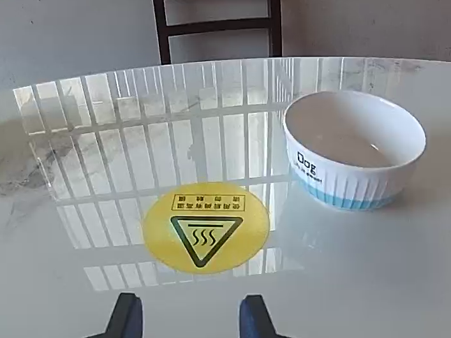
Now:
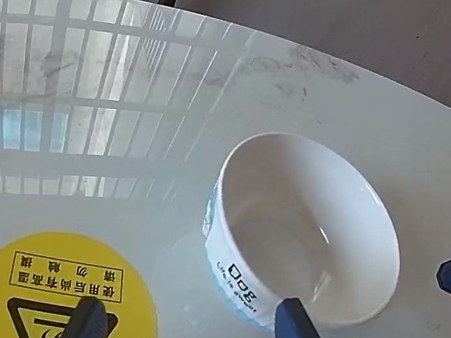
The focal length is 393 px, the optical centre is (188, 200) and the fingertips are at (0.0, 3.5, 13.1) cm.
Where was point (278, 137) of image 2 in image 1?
[324, 93]
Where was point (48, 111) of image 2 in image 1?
[190, 125]
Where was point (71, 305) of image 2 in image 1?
[212, 216]
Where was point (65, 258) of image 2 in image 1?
[206, 193]
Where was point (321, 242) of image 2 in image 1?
[373, 150]
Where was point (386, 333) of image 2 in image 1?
out of view
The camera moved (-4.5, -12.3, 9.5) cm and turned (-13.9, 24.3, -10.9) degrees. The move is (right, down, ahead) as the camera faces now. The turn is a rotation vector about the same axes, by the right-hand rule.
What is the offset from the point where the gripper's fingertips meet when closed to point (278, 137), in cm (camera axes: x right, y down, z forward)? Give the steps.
Match in image 1: (324, 93)
Lens distortion: large, but it mostly cancels out here
Without the rotation = (324, 93) rotated by (13.9, -24.3, 10.9) degrees = (184, 5)
Shift in y = 5 - 137 = -132 px
Pixels from centre = 5 - 200 = -195 px
Depth = (focal length * move down - pixels from centre * move ahead) / shift = (393 * (-12.3) - (-195) * 9.5) / (-132) = (-4833.9 - (-1852.5)) / (-132) = -2981.4 / (-132) = 22.6 cm
Right of the camera = (x - centre x) * depth / focal length = (278 - 188) * 22.6 / 393 = 5.2 cm
Down from the camera = (y - centre y) * depth / focal length = (137 - 200) * 22.6 / 393 = -3.6 cm
From the fingertips = (right, down, depth) - fingertips = (5.2, -3.6, 22.6) - (0.0, 3.5, 13.1) = (5.2, -7.1, 9.5) cm
Between the fingers? no
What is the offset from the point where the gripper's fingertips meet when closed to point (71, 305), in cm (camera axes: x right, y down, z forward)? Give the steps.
Match in image 1: (212, 216)
Lens distortion: small
Without the rotation = (212, 216) rotated by (13.9, -24.3, 10.9) degrees = (44, 104)
Shift in y = 104 - 305 = -201 px
Pixels from centre = 104 - 200 = -96 px
Depth = (focal length * move down - pixels from centre * move ahead) / shift = (393 * (-12.3) - (-96) * 9.5) / (-201) = (-4833.9 - (-912)) / (-201) = -3921.9 / (-201) = 19.5 cm
Right of the camera ~ -6.2 cm
Down from the camera ~ 5.5 cm
From the fingertips = (right, down, depth) - fingertips = (-6.2, 5.5, 19.5) - (0.0, 3.5, 13.1) = (-6.2, 2.0, 6.4) cm
Between the fingers? no
